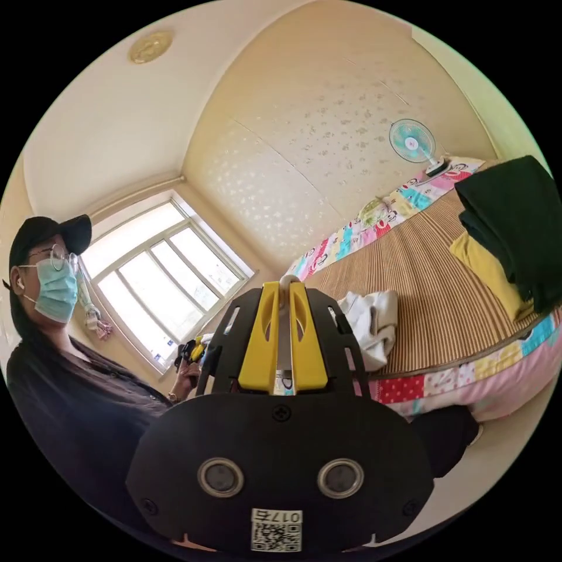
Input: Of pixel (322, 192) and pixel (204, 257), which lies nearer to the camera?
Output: pixel (322, 192)
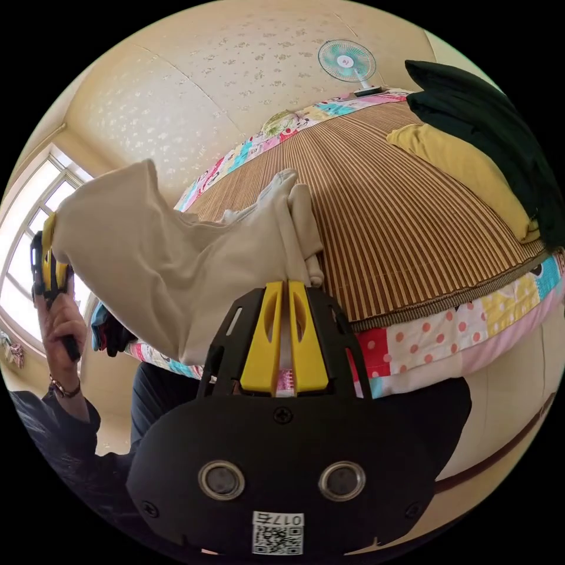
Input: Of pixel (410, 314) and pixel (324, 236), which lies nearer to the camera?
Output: pixel (410, 314)
